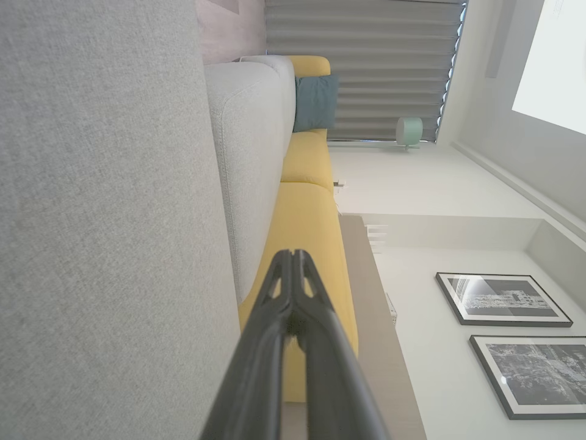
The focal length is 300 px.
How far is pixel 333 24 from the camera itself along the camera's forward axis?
3.204m

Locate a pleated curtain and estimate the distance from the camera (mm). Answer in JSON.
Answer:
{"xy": [363, 60], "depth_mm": 3355}

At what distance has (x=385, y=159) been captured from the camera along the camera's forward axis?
3.167m

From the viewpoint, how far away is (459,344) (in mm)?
1473

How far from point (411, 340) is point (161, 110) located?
1.592m

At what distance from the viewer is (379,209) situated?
217.8 centimetres

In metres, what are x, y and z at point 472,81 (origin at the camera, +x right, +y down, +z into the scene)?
(1.979, -1.530, 3.316)

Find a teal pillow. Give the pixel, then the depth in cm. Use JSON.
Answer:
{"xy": [315, 102], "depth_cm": 267.3}

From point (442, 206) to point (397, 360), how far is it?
4.887 feet

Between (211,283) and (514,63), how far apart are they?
3548 millimetres

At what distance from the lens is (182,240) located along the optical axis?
0.282m

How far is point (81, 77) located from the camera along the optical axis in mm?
160

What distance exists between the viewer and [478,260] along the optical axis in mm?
2112

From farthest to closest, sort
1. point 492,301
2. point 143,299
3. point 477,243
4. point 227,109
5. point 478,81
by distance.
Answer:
point 478,81, point 477,243, point 492,301, point 227,109, point 143,299

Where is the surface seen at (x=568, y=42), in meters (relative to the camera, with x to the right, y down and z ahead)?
(2.128, -1.373, 2.254)

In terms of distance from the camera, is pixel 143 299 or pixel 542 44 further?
pixel 542 44

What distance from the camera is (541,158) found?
2.361 meters

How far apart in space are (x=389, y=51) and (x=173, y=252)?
374.5cm

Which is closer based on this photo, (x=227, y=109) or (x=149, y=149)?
(x=149, y=149)
